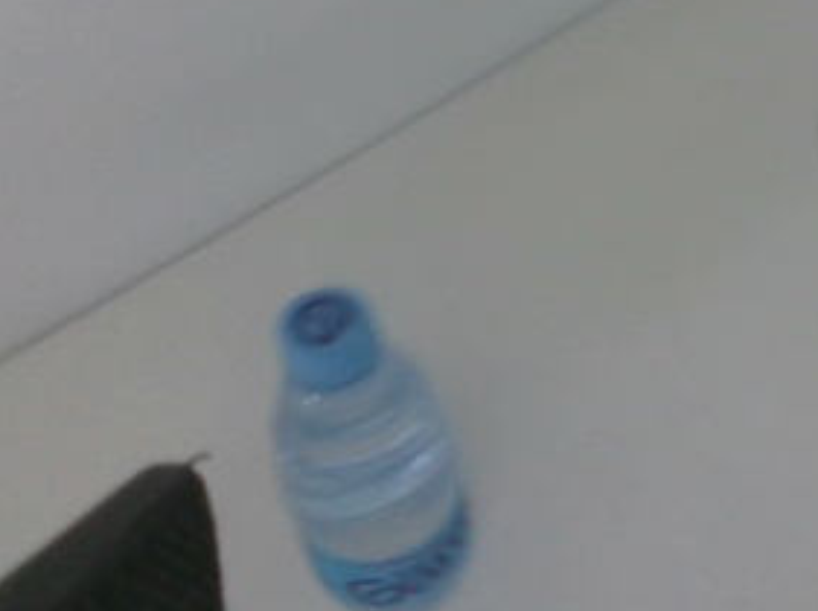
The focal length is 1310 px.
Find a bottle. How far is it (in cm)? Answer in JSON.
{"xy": [365, 466], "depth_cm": 43.2}
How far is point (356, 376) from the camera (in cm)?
41.3
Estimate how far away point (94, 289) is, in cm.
62.0
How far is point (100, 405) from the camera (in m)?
0.61
